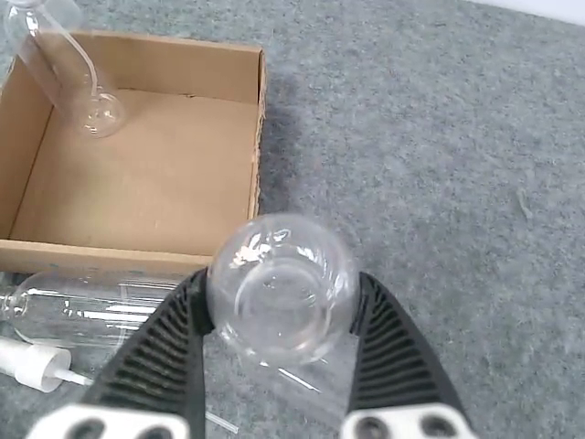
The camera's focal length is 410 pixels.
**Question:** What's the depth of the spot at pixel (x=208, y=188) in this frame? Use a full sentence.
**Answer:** The camera sees the spot at pixel (x=208, y=188) at a depth of 0.322m.

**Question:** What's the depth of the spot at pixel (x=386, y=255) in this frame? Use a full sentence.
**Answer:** The camera sees the spot at pixel (x=386, y=255) at a depth of 0.314m.

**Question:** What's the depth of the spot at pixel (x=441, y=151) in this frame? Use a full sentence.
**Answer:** The camera sees the spot at pixel (x=441, y=151) at a depth of 0.366m.

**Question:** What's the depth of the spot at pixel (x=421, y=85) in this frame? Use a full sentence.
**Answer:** The camera sees the spot at pixel (x=421, y=85) at a depth of 0.398m.

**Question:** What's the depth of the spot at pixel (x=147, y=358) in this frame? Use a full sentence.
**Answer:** The camera sees the spot at pixel (x=147, y=358) at a depth of 0.093m.

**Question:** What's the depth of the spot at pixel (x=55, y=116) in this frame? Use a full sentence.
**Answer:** The camera sees the spot at pixel (x=55, y=116) at a depth of 0.331m.

